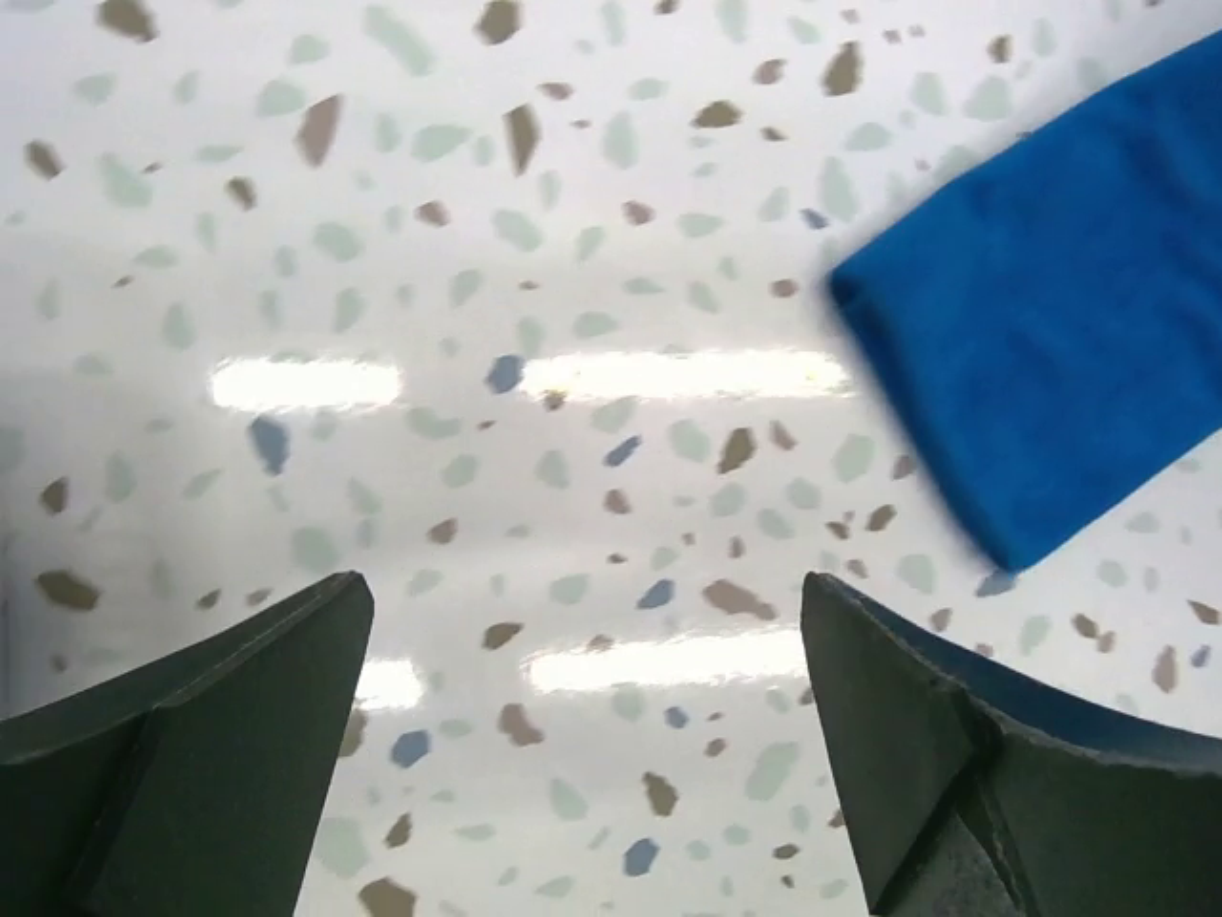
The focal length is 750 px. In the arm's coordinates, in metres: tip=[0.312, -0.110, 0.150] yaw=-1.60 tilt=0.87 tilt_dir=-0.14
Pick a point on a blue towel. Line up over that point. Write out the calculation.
Blue towel: at (1033, 316)
Spot straight below the gripper: (547, 537)
Gap right in the image ≈ 0.205 m
Gap up in the image ≈ 0.093 m
Image right, in the arm's axes = (cos(yaw), sin(yaw)) = (cos(-1.60), sin(-1.60)) = (-0.029, -1.000)
Image up, in the arm's axes = (-sin(yaw), cos(yaw)) = (1.000, -0.029)
Move = gap right × image right + gap up × image up = 0.205 × (-0.029, -1.000) + 0.093 × (1.000, -0.029) = (0.087, -0.208) m
Goal = tip + move = (0.312, -0.110) + (0.087, -0.208) = (0.399, -0.318) m
Distance to move = √(0.087² + (-0.208)²) = 0.225 m
Lined up before moving (within 0.02 m)? 0.225 ≥ 0.02, so no
